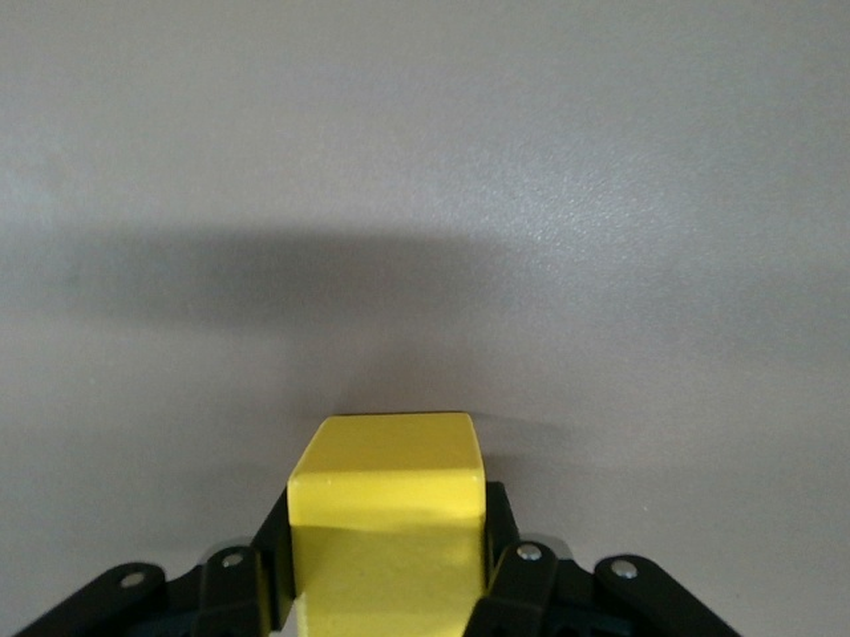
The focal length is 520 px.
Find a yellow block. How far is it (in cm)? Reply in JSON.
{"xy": [385, 491], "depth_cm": 12.6}
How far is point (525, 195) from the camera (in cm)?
15.9
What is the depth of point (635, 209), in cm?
15.9
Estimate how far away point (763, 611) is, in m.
0.18
